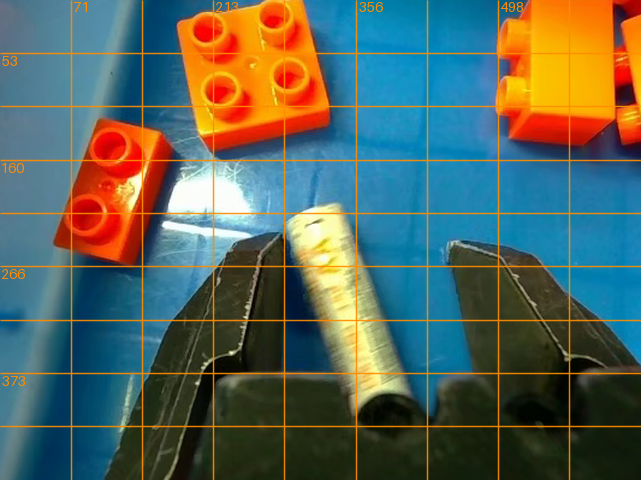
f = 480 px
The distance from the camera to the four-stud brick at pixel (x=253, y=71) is 11 centimeters.
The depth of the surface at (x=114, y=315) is 11 centimeters.
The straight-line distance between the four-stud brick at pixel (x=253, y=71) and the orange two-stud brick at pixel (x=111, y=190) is 4 centimeters.
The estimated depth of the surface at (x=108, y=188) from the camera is 10 centimeters.
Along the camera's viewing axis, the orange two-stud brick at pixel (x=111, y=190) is 10 centimeters out.
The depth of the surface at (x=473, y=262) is 10 centimeters.
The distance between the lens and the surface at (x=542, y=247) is 11 centimeters.
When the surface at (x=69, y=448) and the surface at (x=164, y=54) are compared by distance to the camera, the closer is the surface at (x=69, y=448).
